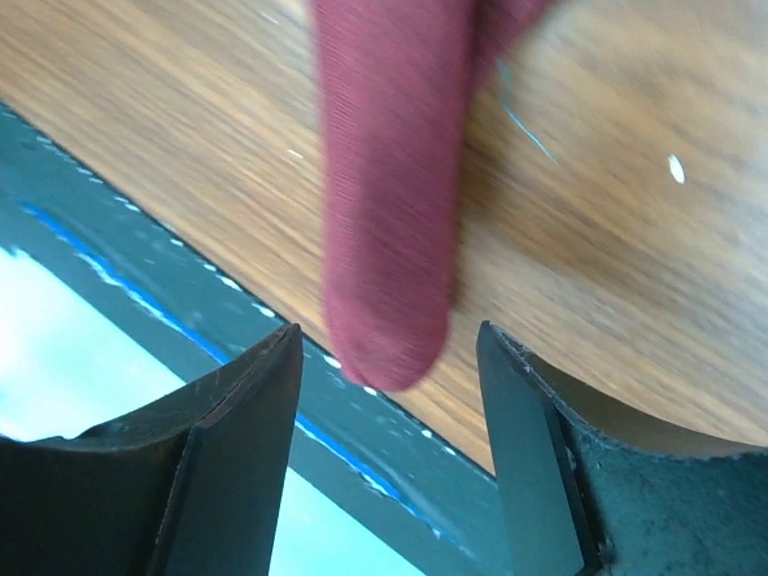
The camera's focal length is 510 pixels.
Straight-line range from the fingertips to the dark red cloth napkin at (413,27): 0.084 m.
